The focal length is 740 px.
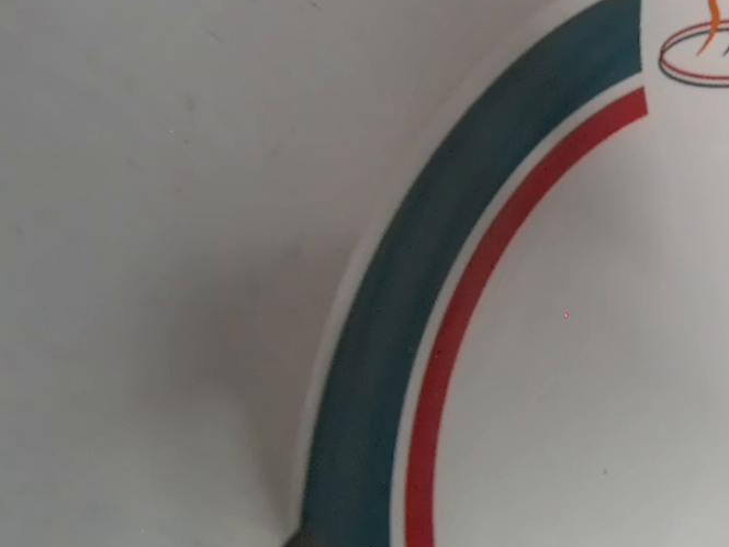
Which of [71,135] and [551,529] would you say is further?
[551,529]

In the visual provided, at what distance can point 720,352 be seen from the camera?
0.139 m

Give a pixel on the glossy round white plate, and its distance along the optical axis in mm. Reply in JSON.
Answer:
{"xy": [690, 411], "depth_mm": 140}

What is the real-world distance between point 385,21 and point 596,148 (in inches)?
1.69

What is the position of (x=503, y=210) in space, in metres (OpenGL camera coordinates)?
(0.024, 0.010, -0.126)

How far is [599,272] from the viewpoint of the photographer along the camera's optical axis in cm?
13.3

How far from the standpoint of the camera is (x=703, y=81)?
0.129m

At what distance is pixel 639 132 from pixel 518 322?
4.0 cm

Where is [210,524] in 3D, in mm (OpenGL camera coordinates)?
(-20, -33, -127)

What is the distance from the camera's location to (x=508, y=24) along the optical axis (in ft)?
0.409

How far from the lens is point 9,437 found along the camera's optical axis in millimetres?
120

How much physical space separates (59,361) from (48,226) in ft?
0.057

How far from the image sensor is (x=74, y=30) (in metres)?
0.113

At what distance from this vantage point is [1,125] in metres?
0.114

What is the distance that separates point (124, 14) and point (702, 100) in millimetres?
98

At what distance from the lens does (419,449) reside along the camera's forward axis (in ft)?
0.433
